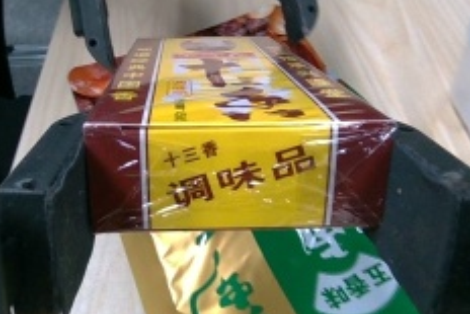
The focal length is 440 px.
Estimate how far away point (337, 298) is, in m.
0.184
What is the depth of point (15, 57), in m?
1.321
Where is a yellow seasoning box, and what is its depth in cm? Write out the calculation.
Pixel: (233, 136)
Edges: (86, 135), (394, 130)
Size in the image = sqrt((394 - 86)**2 + (135 - 130)**2) = 308 px
Real size ~ 5.9 cm
Depth = focal length * real size / size in the image = 440 * 5.9 / 308 = 8.4 cm
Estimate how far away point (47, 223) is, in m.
0.067
